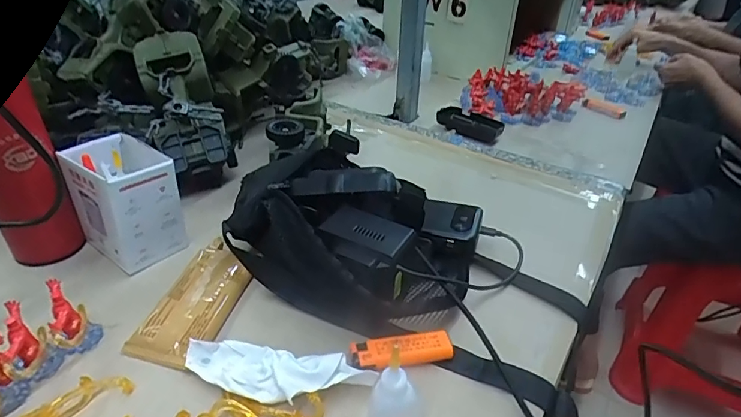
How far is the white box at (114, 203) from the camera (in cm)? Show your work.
Opposite edges: (105, 136), (152, 265)
Actual span ≈ 13.5 cm
Apparent span = √((152 - 105)² + (265 - 136)²) = 137 px
Focal length ≈ 480 px
Depth = focal length × actual span / apparent span = 480 × 13.5 / 137 = 47.3 cm
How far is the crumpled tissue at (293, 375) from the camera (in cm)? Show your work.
Opposite edges: (184, 361), (374, 383)
Actual span ≈ 13.9 cm
Apparent span = √((374 - 184)² + (383 - 361)²) = 191 px
Depth = focal length × actual span / apparent span = 480 × 13.9 / 191 = 34.9 cm
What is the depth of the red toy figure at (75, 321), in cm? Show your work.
Opposite edges: (46, 282), (100, 340)
Actual span ≈ 6.3 cm
Apparent span = √((100 - 46)² + (340 - 282)²) = 79 px
Depth = focal length × actual span / apparent span = 480 × 6.3 / 79 = 38.3 cm
